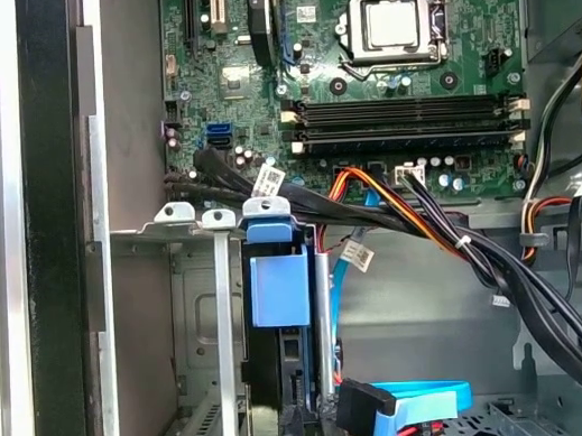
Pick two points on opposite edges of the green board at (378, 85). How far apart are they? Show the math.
True size ≈ 24.4 cm
Opposite edges: (165, 85), (523, 85)
Size in pixels = 523 - 165 = 358 px
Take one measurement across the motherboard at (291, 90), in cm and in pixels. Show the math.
True size ≈ 24.4 cm
Opposite edges: (164, 90), (523, 90)
Size in pixels = 523 - 164 = 359 px
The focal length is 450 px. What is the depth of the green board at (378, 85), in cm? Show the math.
Distance from the camera = focal length × true size / size in pixels = 450 × 24.4 / 358 = 30.7 cm
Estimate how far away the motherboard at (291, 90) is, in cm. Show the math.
Distance from the camera = focal length × true size / size in pixels = 450 × 24.4 / 359 = 30.6 cm
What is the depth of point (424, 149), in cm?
29.3
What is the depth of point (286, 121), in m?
0.285
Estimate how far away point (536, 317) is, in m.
0.203
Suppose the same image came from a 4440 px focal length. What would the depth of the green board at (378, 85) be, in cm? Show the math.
Distance from the camera = focal length × true size / size in pixels = 4440 × 24.4 / 358 = 302.6 cm
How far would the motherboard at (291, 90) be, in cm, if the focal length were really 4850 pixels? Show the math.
Distance from the camera = focal length × true size / size in pixels = 4850 × 24.4 / 359 = 329.6 cm
